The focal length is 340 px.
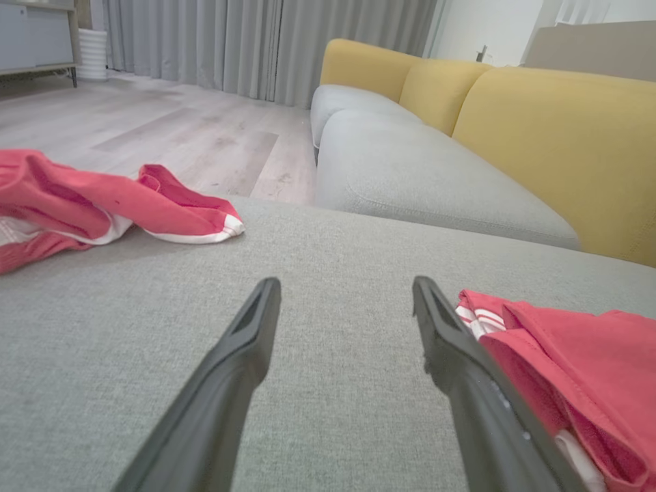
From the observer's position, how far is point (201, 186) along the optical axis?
4.431 ft

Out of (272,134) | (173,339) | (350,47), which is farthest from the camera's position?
(350,47)

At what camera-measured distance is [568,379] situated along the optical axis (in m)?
0.17

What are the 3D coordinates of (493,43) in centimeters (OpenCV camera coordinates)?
(98.6, -121.5, 196.1)

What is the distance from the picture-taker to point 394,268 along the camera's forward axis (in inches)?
12.92

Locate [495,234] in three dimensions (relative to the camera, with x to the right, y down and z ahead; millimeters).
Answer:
(343, -23, 667)

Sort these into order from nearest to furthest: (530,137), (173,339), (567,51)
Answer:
1. (173,339)
2. (530,137)
3. (567,51)

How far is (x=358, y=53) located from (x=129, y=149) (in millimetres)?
1859

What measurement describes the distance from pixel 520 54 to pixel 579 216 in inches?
52.03

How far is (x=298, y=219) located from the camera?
40.1 centimetres

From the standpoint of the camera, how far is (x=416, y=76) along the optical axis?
90.21 inches

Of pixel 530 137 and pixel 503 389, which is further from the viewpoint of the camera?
pixel 530 137

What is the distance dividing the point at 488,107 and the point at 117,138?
1.69 m

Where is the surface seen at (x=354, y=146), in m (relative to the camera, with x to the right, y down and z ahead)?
(0.074, -0.269, 0.913)

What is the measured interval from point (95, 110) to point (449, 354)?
8.244 feet

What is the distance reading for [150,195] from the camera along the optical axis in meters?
0.29

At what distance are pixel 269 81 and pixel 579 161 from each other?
3.22 meters

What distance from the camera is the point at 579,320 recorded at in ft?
0.73

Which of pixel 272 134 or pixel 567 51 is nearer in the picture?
pixel 567 51

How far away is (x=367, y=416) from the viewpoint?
0.624 ft

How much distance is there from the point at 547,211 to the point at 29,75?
3.33 m

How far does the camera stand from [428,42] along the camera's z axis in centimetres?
317.2

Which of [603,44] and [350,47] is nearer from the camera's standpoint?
[603,44]
